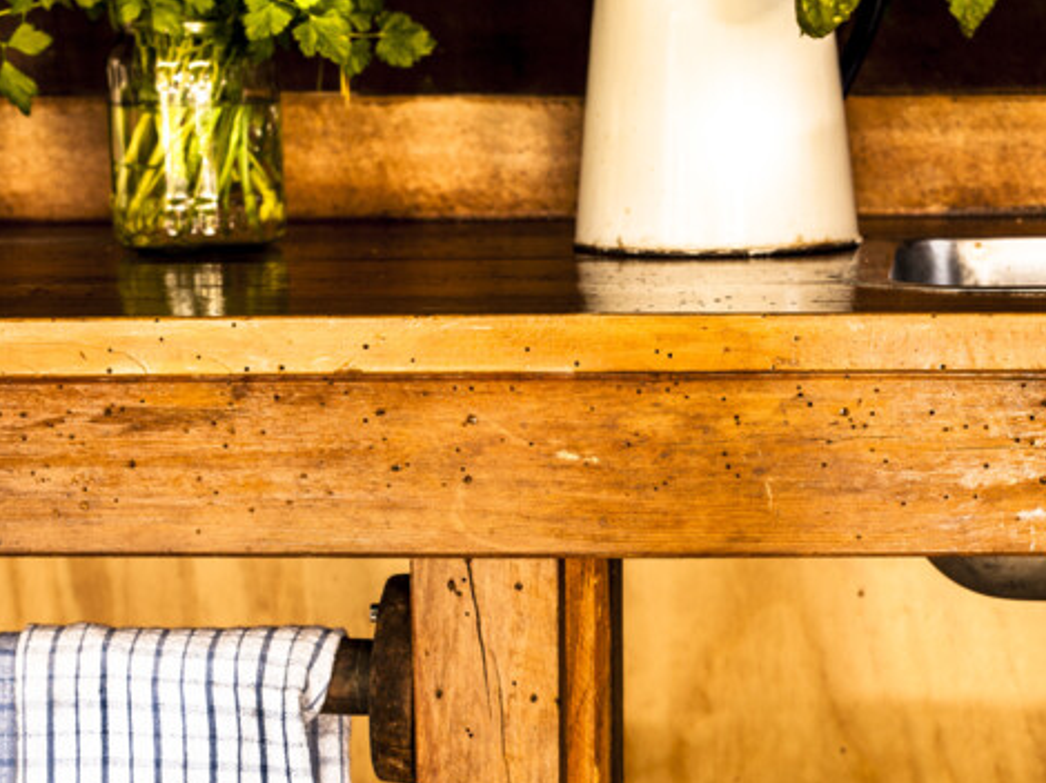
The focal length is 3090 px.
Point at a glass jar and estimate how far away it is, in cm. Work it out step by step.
Position in the image: (194, 143)
Endpoints: (181, 27), (210, 245)
Size in the image = sqrt((210 - 181)**2 + (245 - 27)**2) = 220 px
Real size ~ 13.7 cm
Depth = focal length * real size / size in the image = 3090 * 13.7 / 220 = 192.4 cm
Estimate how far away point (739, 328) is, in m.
1.592
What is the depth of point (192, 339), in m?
1.594
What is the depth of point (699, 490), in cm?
161.0
